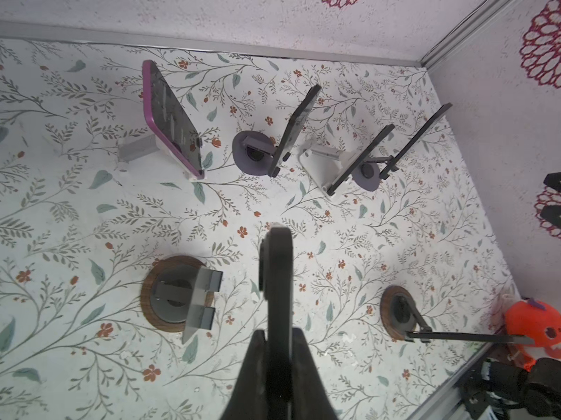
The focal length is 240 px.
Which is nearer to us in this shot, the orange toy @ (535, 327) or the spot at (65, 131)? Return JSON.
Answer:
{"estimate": "spot at (65, 131)"}
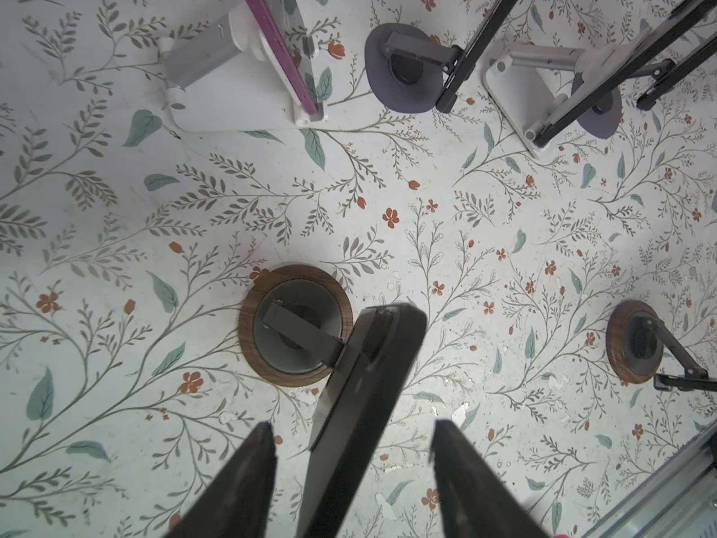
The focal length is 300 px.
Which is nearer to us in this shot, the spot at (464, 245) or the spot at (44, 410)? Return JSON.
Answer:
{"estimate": "spot at (44, 410)"}
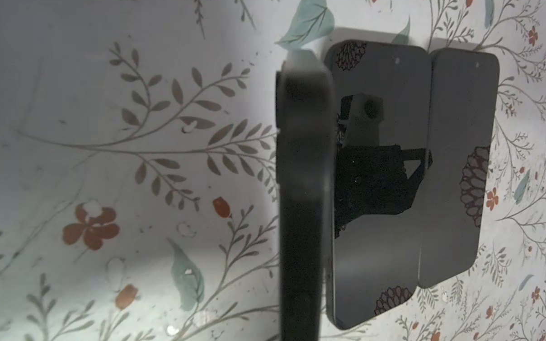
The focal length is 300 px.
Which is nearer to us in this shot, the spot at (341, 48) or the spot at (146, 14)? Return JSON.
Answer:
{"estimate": "spot at (146, 14)"}
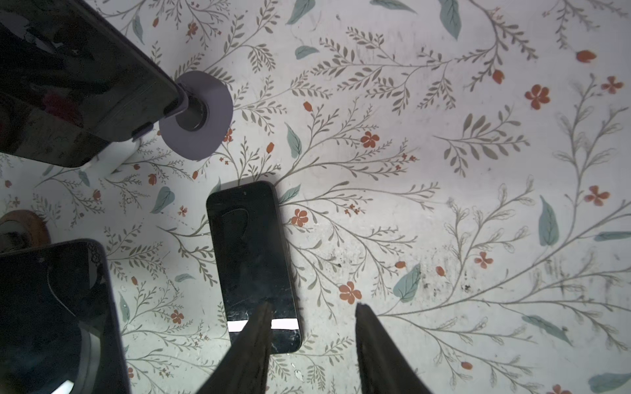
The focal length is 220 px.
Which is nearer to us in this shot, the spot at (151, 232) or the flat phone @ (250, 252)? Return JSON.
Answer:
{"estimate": "flat phone @ (250, 252)"}
